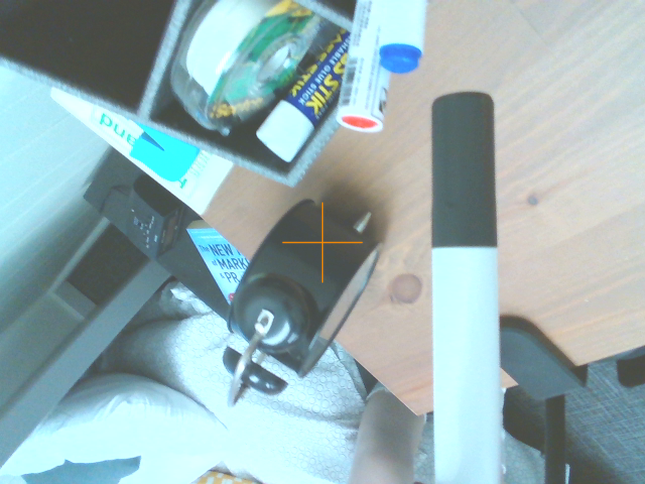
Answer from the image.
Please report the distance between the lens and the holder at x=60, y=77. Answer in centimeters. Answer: Approximately 25.3 cm.
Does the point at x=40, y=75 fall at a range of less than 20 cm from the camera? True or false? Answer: False.
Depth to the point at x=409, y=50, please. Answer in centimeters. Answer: Approximately 19.9 cm.
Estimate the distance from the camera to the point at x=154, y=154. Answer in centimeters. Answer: Approximately 39.6 cm.
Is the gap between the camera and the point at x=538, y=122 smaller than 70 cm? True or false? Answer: True.
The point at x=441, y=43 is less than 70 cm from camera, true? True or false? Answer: True.
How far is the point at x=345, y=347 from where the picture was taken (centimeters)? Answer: Approximately 46.3 cm.
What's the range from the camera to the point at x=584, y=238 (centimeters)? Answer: Approximately 33.1 cm.
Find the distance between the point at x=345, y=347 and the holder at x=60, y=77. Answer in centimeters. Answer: Approximately 28.6 cm.
